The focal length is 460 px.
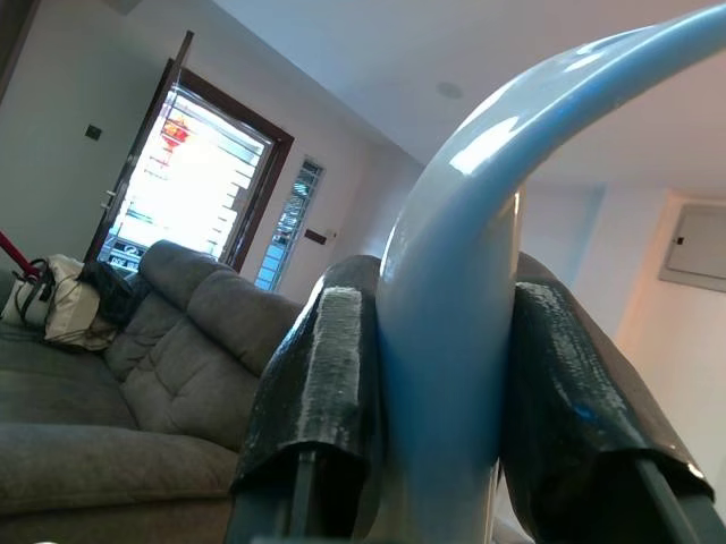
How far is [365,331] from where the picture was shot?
2.62 inches

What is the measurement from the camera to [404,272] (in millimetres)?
66

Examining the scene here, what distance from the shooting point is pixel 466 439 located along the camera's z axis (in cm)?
7.0

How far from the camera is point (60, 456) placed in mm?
852

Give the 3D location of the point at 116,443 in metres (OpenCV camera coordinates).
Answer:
(-0.509, 0.368, 0.942)

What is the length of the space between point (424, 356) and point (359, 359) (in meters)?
0.010

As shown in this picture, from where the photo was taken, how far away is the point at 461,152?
67mm

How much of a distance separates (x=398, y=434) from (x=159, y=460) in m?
1.034

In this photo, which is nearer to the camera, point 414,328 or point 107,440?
point 414,328

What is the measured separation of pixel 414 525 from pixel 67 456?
1015 millimetres

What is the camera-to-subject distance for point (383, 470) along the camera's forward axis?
0.231 feet

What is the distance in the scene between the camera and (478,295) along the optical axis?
0.064 metres

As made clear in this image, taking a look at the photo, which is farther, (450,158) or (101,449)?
(101,449)

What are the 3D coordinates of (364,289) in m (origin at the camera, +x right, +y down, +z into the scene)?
(0.000, 0.004, 0.074)

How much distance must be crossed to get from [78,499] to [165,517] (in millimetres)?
168

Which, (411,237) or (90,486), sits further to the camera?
(90,486)

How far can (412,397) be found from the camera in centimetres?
6.8

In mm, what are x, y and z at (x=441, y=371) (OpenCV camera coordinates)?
(11, 15, 66)

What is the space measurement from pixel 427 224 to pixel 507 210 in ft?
0.036

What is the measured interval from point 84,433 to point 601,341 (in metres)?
1.134

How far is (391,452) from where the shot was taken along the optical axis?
0.237ft
